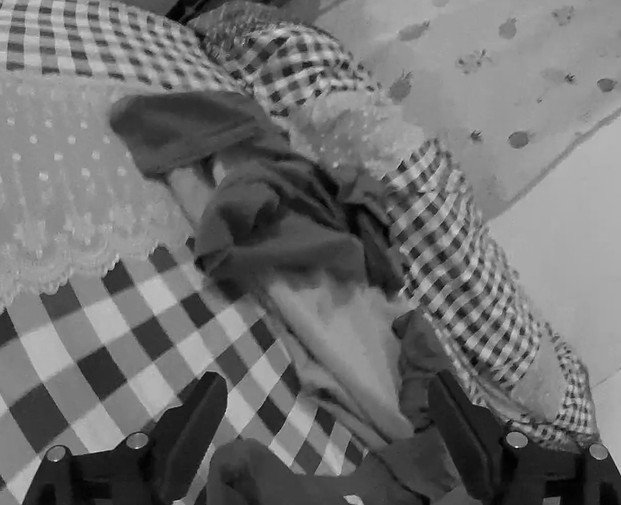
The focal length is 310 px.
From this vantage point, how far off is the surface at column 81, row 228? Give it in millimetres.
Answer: Somewhere near 169 mm.
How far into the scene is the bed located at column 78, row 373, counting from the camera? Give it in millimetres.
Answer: Its depth is about 116 mm.
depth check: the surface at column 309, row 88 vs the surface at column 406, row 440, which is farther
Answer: The surface at column 309, row 88 is deeper.
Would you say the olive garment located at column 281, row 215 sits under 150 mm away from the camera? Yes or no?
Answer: no
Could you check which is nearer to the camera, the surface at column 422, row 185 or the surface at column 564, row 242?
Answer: The surface at column 422, row 185, it seems.
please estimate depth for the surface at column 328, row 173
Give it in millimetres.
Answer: Its depth is about 391 mm.
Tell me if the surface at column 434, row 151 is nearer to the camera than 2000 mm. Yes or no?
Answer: yes
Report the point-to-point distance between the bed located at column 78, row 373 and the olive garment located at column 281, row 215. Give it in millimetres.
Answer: 217 mm or so.
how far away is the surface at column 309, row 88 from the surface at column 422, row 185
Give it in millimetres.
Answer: I get 319 mm.
